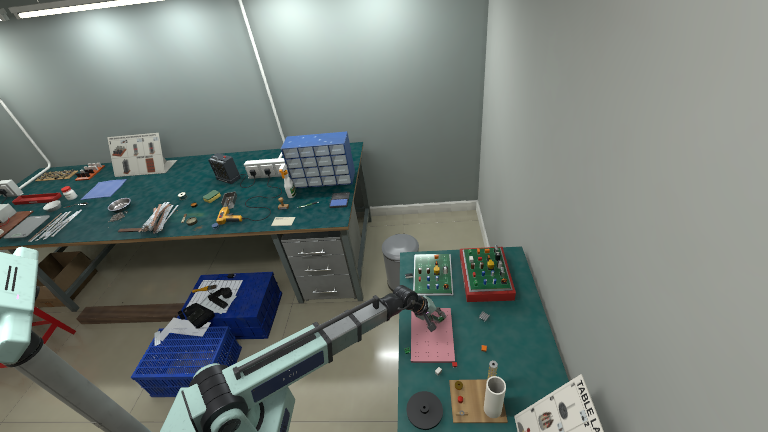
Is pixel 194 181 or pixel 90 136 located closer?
pixel 194 181

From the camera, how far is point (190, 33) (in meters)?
2.458

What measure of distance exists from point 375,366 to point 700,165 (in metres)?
1.976

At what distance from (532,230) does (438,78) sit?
1.403 meters

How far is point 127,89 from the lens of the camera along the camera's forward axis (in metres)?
2.721

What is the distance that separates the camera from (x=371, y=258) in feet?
9.676

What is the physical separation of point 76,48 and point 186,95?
2.398 feet

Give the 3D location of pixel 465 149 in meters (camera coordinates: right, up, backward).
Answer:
(0.636, 0.519, -2.909)

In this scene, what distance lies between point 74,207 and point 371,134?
216.1 centimetres

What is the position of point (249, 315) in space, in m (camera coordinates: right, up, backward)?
(-0.845, -0.625, -2.345)

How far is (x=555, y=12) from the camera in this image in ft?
4.030

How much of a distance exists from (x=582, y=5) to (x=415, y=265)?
1.148 meters

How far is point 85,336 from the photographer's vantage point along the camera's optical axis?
266.8 centimetres

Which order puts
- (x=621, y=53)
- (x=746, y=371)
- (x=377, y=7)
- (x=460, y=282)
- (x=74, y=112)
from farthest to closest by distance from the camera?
(x=74, y=112) → (x=377, y=7) → (x=460, y=282) → (x=621, y=53) → (x=746, y=371)

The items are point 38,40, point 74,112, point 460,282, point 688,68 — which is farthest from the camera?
point 74,112

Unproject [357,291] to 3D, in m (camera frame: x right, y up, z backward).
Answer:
(-0.182, -0.519, -2.563)

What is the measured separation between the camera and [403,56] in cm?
249.1

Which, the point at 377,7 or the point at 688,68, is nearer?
the point at 688,68

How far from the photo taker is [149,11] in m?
2.385

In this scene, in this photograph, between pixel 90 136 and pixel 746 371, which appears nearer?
pixel 746 371

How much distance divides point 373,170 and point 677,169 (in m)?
2.477

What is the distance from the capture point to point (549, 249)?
1431mm

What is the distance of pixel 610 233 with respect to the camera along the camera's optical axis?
37.54 inches
